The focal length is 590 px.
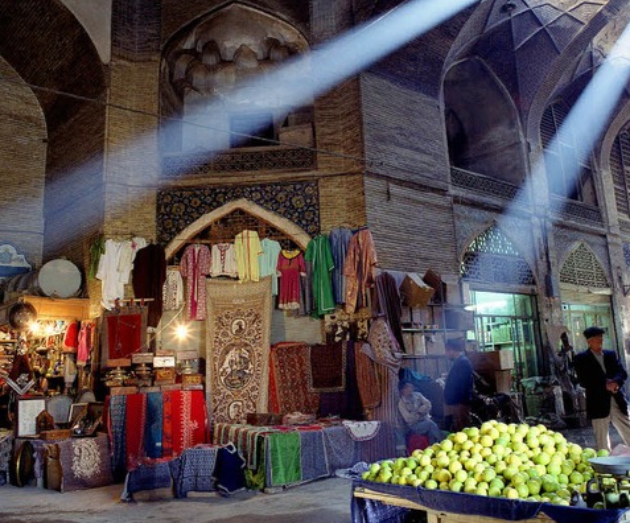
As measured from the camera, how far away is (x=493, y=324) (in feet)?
42.3

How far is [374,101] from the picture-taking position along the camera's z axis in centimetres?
1083

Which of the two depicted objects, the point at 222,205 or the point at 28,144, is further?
the point at 28,144

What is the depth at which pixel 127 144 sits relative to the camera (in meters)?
10.6

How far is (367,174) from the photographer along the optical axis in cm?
1027

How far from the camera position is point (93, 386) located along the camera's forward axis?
33.2 feet

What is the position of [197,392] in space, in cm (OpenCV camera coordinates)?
(-170, 191, 881)

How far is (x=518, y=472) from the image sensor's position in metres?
2.96

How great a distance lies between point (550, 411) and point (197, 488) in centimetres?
731

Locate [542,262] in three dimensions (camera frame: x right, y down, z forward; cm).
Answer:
(539, 2, 1368)

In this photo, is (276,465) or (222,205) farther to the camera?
(222,205)

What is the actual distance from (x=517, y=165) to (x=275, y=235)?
689 cm

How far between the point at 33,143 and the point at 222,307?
20.6ft

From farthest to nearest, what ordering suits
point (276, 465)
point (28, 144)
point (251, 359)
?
point (28, 144)
point (251, 359)
point (276, 465)

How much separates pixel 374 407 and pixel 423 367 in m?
1.83

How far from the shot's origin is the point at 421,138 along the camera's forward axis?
1148cm

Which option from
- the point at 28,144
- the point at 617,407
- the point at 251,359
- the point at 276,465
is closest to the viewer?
the point at 617,407

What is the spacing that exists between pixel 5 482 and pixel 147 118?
6174 millimetres

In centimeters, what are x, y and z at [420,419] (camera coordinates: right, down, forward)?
(145, 216, 808)

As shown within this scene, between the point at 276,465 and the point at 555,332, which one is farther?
the point at 555,332

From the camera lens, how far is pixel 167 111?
1161 centimetres

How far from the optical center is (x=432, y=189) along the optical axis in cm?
1139

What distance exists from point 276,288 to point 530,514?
7.63 metres
